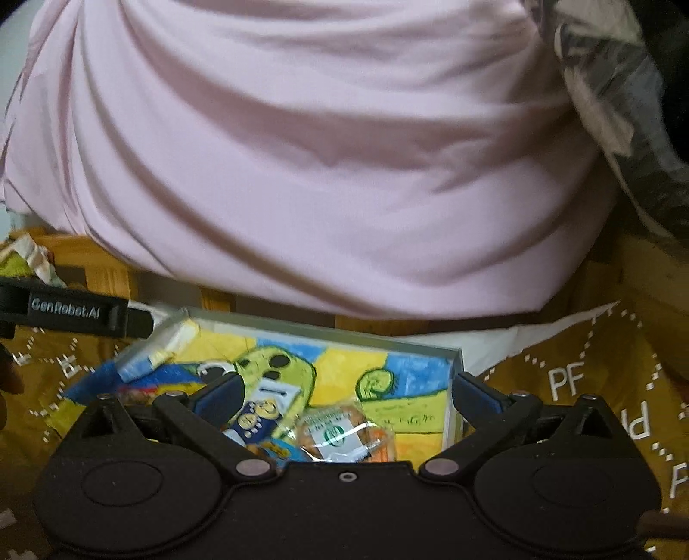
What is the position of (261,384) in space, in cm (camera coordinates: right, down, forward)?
(-8.6, 8.5, 30.2)

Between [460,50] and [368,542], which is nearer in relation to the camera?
[368,542]

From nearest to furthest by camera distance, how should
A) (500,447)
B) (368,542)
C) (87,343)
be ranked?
(368,542)
(500,447)
(87,343)

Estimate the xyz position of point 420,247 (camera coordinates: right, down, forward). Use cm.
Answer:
(8.0, -5.7, 35.3)

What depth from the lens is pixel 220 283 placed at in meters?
0.38

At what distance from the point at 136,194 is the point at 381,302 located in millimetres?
365

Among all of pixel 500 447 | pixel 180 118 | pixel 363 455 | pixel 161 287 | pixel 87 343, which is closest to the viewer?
pixel 500 447

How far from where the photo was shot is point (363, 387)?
0.30m

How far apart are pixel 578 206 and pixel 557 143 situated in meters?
0.09

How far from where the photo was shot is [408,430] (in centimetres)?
25.1

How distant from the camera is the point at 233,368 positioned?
0.33 m

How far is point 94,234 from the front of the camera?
1.292 feet

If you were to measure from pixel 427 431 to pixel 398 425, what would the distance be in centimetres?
2.5

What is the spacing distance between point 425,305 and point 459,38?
0.37 m

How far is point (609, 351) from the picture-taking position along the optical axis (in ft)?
0.61

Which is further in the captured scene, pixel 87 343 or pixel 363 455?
pixel 87 343

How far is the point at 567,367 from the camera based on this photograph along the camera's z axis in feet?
0.70

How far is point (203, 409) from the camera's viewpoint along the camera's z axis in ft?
0.30

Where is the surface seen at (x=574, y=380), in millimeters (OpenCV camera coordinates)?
(179, 66, 204)

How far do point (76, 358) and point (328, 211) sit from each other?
1.222 ft

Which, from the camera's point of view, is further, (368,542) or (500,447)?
(500,447)

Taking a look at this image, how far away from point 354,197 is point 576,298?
0.31 meters

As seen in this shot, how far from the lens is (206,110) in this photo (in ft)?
1.16
